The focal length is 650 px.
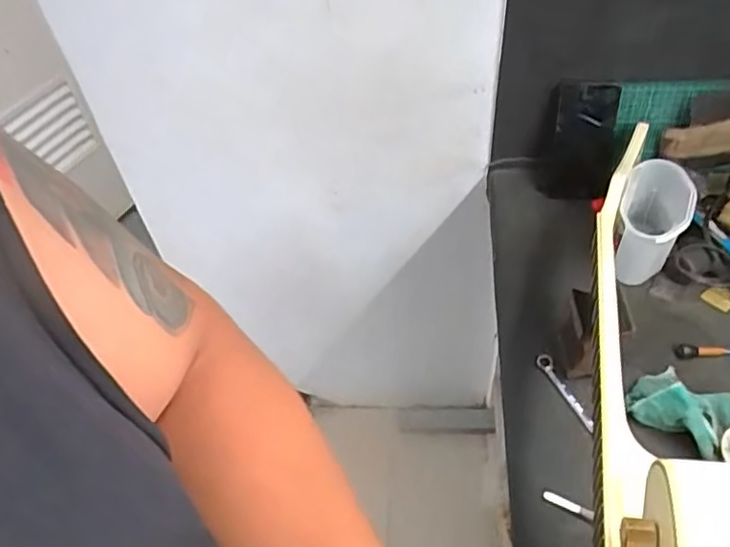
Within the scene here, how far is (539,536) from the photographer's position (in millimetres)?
649

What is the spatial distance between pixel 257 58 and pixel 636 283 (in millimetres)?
615

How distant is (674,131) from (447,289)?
3.086 feet

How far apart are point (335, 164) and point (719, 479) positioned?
2.783 ft

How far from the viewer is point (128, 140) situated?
1.101 m

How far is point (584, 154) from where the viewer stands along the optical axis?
3.141 feet

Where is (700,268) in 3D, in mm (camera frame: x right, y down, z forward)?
(421, -7, 786)

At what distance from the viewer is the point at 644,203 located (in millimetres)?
843

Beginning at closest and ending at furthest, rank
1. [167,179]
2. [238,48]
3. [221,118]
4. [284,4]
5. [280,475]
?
1. [280,475]
2. [284,4]
3. [238,48]
4. [221,118]
5. [167,179]

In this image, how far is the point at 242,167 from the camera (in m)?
1.133

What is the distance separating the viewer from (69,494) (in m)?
0.199

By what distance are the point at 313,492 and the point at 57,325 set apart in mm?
148

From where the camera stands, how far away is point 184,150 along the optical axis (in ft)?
3.669

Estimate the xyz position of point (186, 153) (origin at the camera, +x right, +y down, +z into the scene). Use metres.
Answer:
(-0.303, -0.204, 1.125)

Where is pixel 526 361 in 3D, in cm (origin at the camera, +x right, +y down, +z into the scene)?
(20.0, 10.9, 78.9)

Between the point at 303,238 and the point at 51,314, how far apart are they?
0.989 m

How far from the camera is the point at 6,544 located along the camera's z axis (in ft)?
0.581

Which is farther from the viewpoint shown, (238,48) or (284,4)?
(238,48)

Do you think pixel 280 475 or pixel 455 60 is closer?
pixel 280 475

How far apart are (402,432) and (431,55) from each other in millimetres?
871

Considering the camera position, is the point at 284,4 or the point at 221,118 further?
the point at 221,118

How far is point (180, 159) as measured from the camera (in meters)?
1.136

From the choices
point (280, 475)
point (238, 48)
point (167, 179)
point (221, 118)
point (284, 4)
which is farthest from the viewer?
point (167, 179)
